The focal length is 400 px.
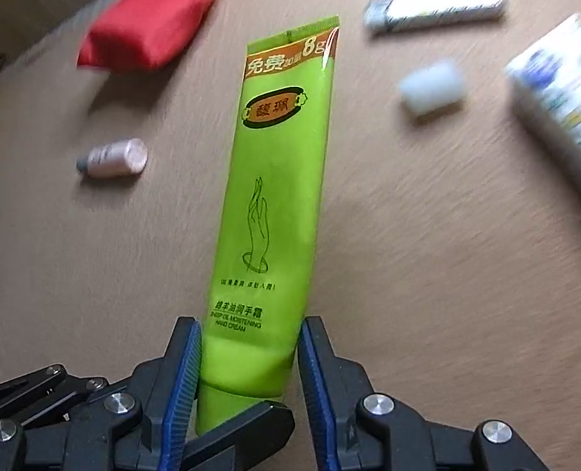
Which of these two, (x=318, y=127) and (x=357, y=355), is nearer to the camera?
(x=318, y=127)

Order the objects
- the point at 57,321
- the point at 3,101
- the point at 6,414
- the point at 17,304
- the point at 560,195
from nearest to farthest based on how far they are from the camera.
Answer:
the point at 6,414, the point at 560,195, the point at 57,321, the point at 17,304, the point at 3,101

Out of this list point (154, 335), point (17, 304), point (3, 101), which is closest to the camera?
point (154, 335)

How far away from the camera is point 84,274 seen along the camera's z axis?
0.265 m

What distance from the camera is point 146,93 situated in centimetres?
29.1

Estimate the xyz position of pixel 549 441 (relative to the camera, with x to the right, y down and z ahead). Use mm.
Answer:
(108, 83, 120)

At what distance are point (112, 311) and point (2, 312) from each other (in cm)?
18.4

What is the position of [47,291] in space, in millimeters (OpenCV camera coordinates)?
(-199, 48, 283)

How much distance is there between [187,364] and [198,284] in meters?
0.120

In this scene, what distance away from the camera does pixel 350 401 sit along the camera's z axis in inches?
3.24

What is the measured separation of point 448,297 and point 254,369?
3.57 inches

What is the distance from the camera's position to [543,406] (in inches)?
4.97

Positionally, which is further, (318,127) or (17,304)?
(17,304)

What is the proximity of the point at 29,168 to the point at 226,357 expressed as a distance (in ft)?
1.228

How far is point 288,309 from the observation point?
0.113 meters

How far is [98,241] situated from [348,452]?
9.93 inches

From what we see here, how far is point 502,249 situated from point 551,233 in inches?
0.95

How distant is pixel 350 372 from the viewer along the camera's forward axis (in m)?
0.094

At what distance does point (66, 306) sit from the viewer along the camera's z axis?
26.6cm

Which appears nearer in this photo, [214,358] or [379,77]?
[214,358]

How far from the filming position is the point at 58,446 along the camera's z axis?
63 millimetres

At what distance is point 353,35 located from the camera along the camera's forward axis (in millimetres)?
215

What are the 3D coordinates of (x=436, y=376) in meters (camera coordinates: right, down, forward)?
(0.062, 0.058, 0.151)
